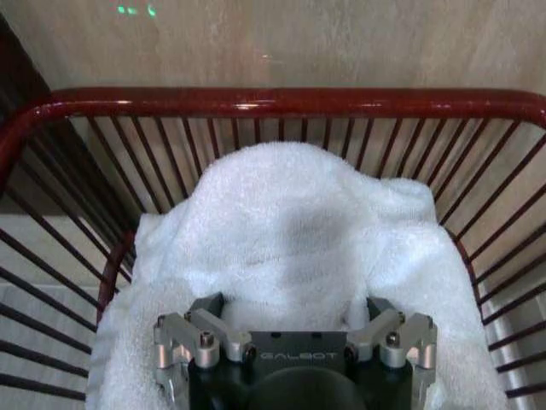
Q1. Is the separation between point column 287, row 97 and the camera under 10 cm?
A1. No

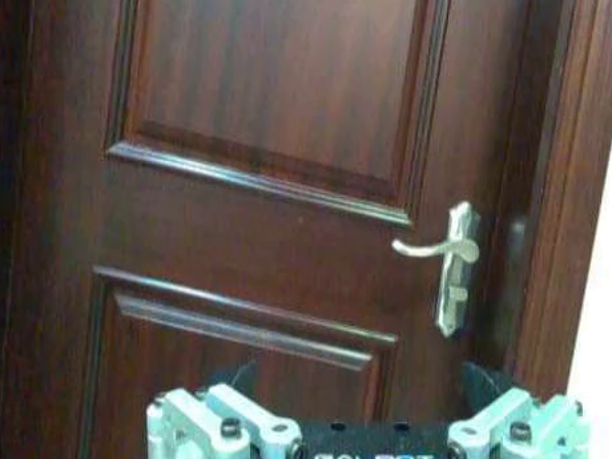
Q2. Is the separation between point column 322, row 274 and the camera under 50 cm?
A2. No

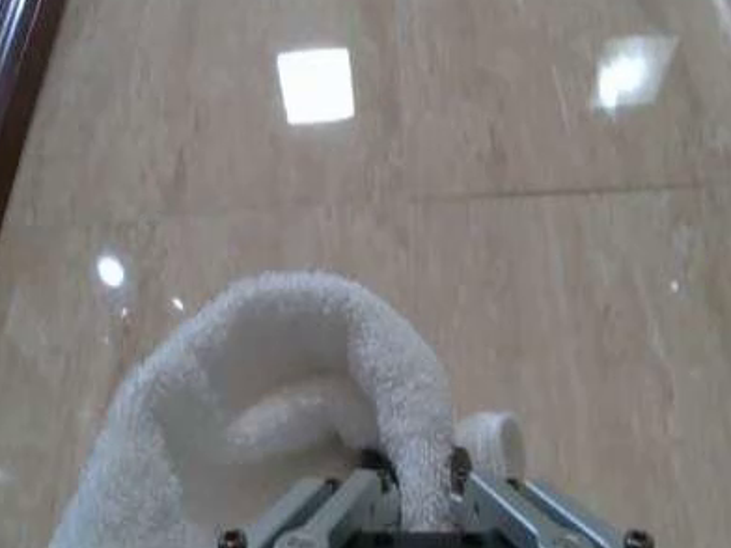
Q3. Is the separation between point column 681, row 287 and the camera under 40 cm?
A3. Yes

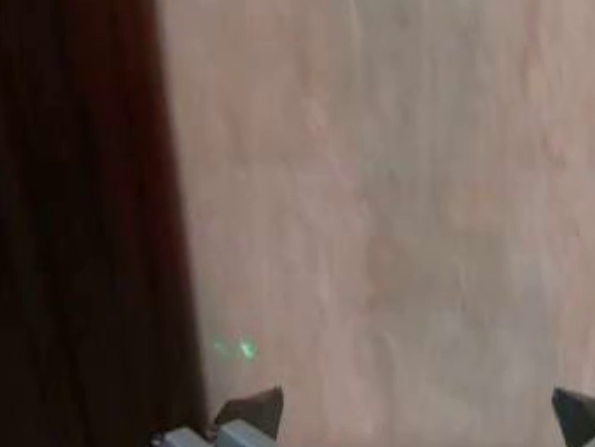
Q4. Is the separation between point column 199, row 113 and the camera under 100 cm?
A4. Yes

